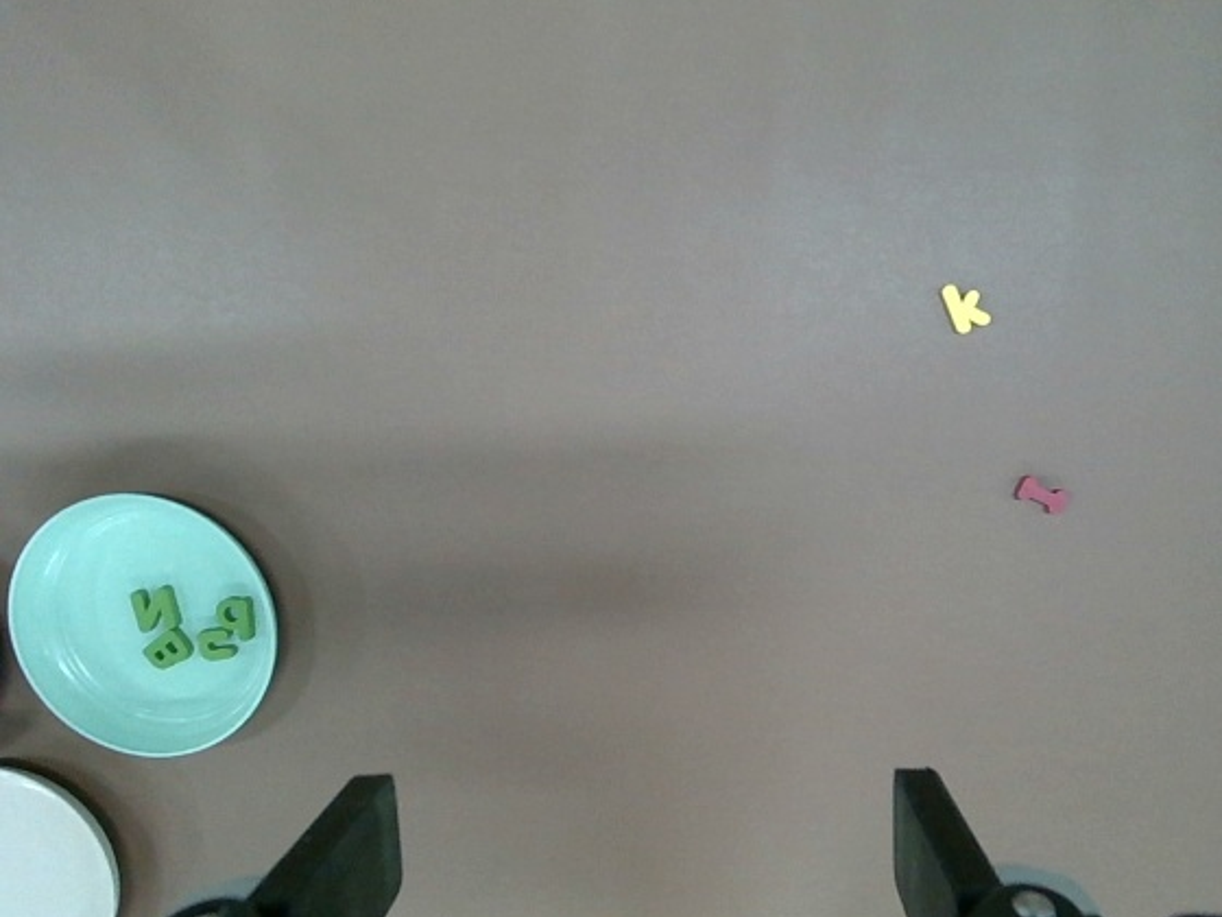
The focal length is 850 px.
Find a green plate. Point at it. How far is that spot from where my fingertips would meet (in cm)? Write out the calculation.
Where the fingertips would meet: at (646, 784), depth ≈ 16.4 cm
Green plate: at (88, 581), depth ≈ 62.1 cm
Ahead = object depth - fingertip depth = 62.1 - 16.4 = 45.7 cm
Right of the fingertips ≈ -44.5 cm
Down from the fingertips ≈ 1.8 cm
Straight-line distance = sqrt(ahead^2 + right^2 + down^2) = sqrt(45.7^2 + (-44.5)^2 + 1.8^2) = 63.8 cm
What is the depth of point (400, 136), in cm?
56.3
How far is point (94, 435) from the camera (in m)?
0.61
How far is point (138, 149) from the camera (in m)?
0.57
